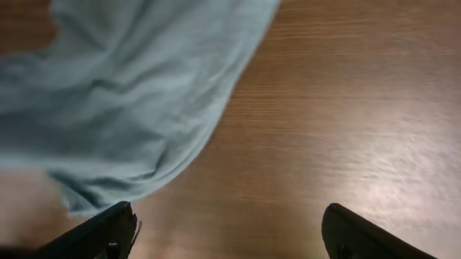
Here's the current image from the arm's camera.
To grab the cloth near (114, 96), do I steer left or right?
left

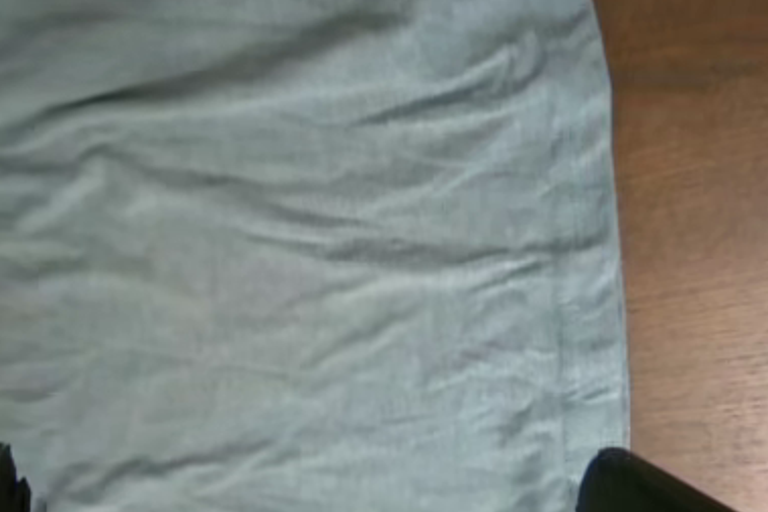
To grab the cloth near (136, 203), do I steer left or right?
left

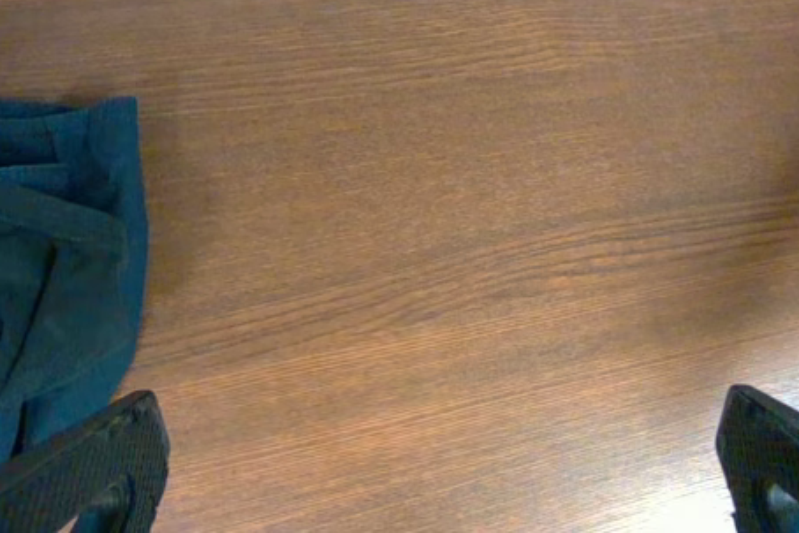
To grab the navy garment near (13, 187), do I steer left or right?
left

